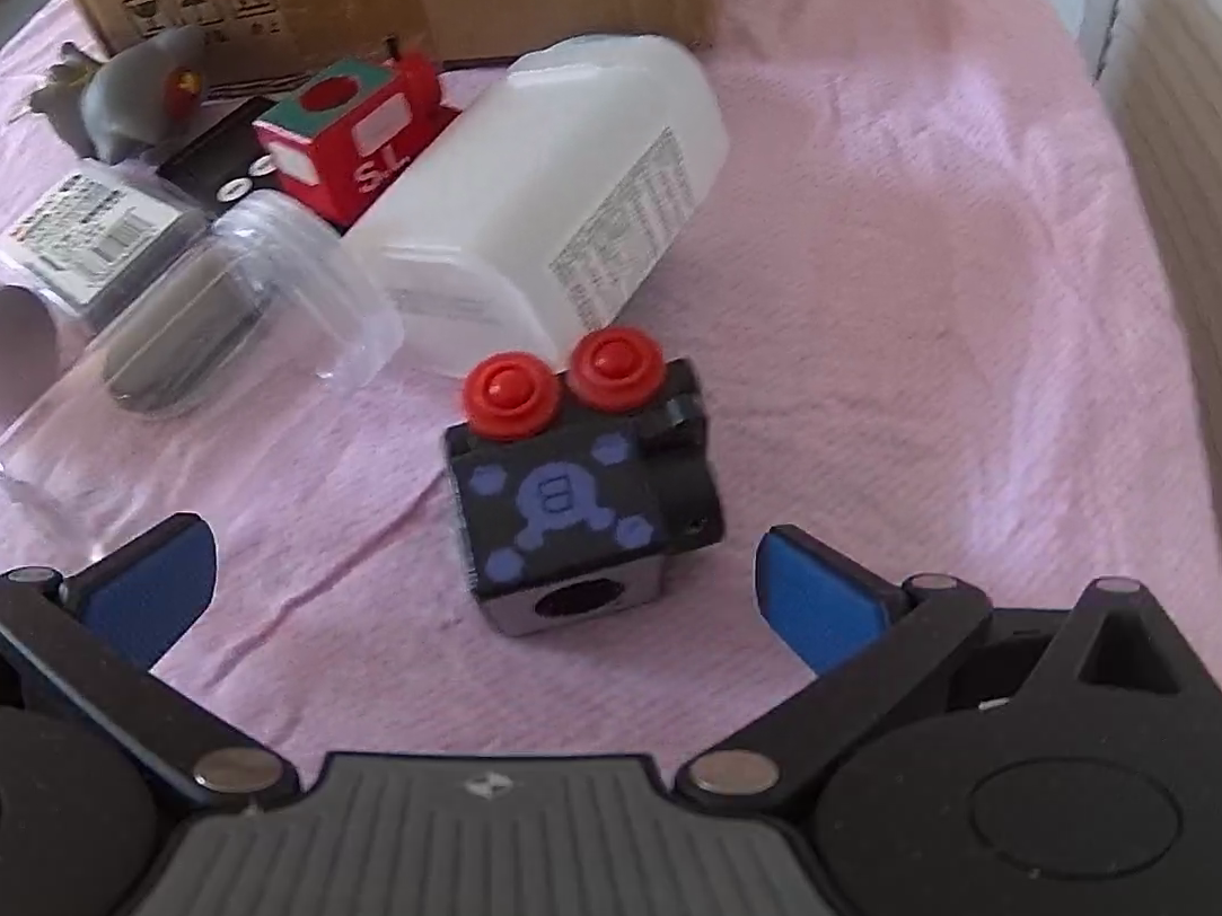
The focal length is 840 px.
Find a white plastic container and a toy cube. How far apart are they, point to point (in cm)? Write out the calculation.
White plastic container: pixel (519, 234), depth ≈ 16.7 cm
Toy cube: pixel (582, 477), depth ≈ 15.1 cm
Offset in the image plane ≈ 4.7 cm
Depth offset = 16.7 - 15.1 = 1.6 cm
Straight-line distance = √(offset in the image plane² + depth offset²) = √(4.7² + 1.6²) = 5.0 cm
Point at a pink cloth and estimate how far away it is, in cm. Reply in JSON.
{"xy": [914, 294], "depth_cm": 19.2}
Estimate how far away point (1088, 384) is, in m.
0.160
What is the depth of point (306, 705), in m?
0.159
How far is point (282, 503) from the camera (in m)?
0.192
